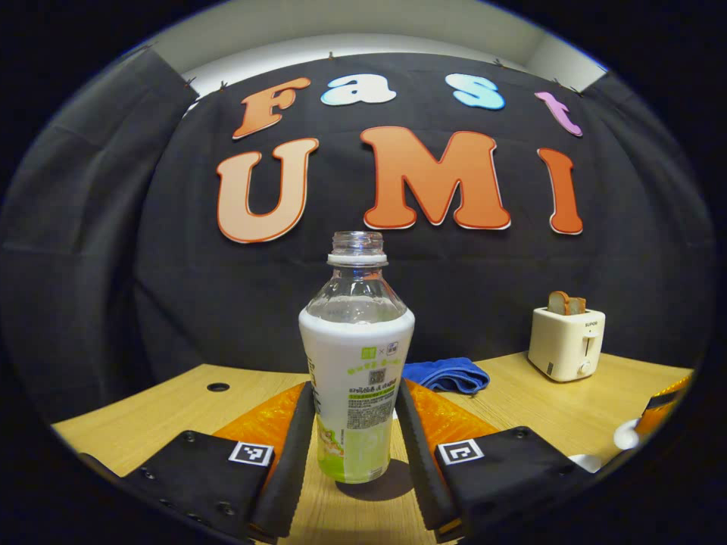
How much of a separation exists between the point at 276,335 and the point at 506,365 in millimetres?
572

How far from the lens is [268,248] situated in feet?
1.706

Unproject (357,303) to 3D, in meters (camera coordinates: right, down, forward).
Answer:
(-0.002, 0.014, 0.092)

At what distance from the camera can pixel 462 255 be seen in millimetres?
513

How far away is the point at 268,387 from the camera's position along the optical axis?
438 mm

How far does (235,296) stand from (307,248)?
22.2cm

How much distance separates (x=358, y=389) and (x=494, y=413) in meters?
0.357

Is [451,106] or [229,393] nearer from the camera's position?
[229,393]

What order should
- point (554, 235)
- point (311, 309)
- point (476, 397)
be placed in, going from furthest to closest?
1. point (554, 235)
2. point (476, 397)
3. point (311, 309)

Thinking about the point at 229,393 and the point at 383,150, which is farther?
the point at 383,150

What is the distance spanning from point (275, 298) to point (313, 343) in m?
0.464

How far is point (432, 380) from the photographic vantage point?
38.4 cm

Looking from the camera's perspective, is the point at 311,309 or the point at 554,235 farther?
the point at 554,235

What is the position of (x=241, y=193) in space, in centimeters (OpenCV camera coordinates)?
(-31.3, -23.6, 54.2)

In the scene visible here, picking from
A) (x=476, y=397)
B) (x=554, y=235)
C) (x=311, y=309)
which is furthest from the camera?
(x=554, y=235)

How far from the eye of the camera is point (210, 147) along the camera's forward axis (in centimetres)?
58.2

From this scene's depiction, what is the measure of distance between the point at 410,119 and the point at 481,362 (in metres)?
0.756

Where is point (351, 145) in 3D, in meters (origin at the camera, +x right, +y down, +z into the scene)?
(-0.025, -0.362, 0.531)

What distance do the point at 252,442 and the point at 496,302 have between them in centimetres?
59.5

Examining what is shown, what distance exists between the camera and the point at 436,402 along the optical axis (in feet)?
0.319

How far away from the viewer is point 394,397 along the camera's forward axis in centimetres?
10.6

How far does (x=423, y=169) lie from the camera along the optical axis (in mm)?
508

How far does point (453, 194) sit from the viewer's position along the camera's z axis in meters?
0.506
